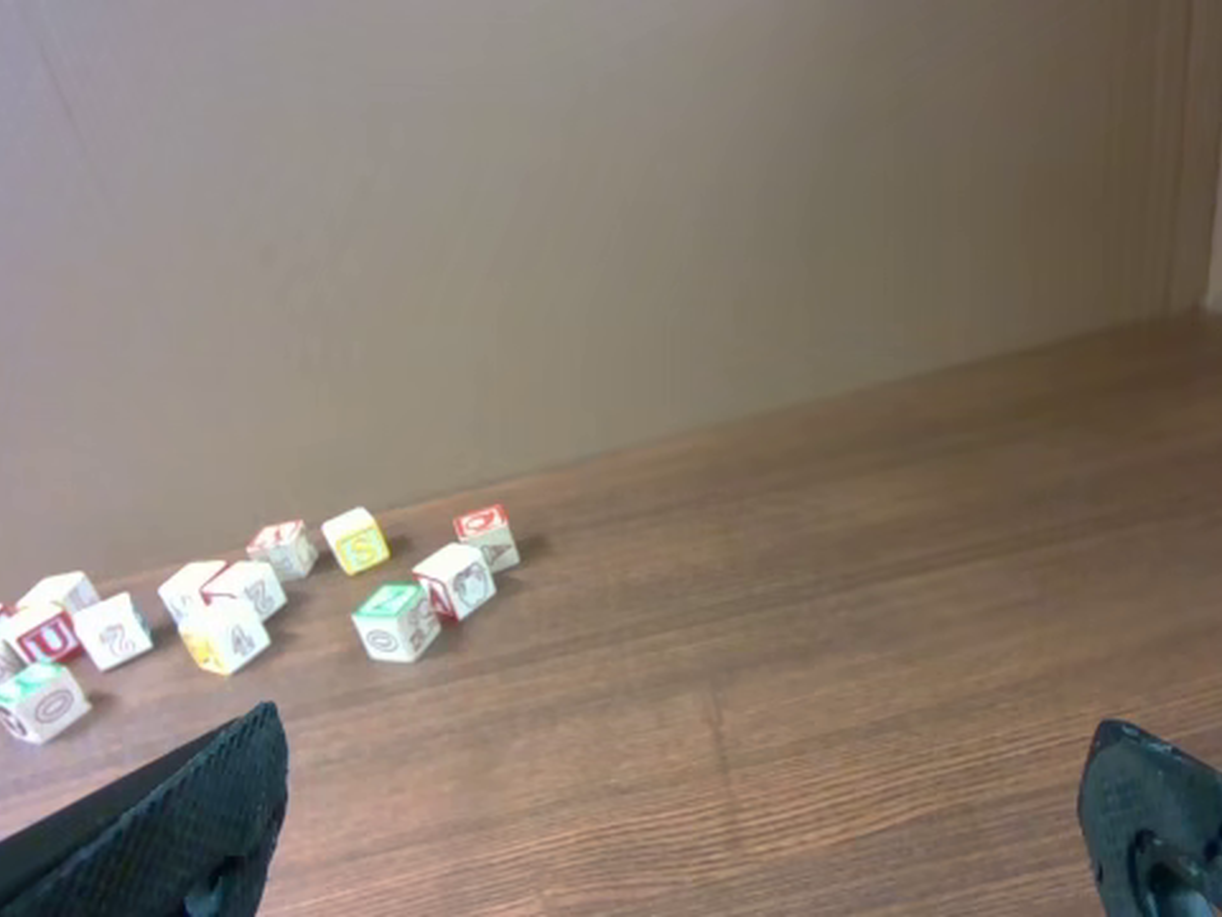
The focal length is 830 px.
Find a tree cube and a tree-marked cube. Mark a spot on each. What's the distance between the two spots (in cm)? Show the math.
Tree cube: pixel (456, 576), depth ≈ 45.9 cm
Tree-marked cube: pixel (395, 622), depth ≈ 42.9 cm
Gap in the image plane ≈ 3.1 cm
Depth gap = 45.9 − 42.9 = 3.0 cm
Distance = √(gap in the image plane² + depth gap²) = √(3.1² + 3.0²) = 4.3 cm
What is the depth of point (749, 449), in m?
0.589
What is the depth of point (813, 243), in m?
0.593
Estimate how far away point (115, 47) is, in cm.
48.0
